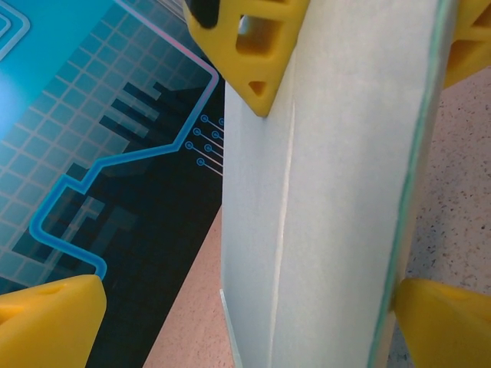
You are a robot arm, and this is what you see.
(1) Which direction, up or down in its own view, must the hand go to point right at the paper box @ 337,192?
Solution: up
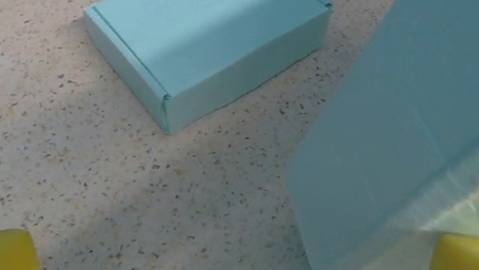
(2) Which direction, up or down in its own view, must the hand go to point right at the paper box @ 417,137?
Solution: up
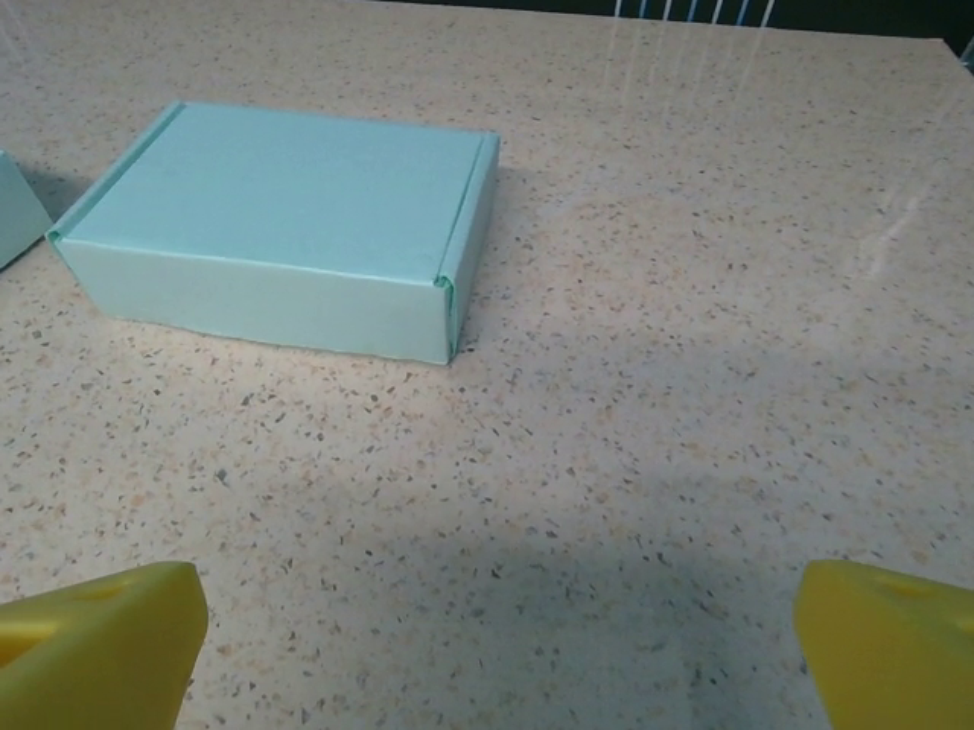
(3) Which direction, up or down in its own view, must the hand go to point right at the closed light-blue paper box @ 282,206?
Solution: up
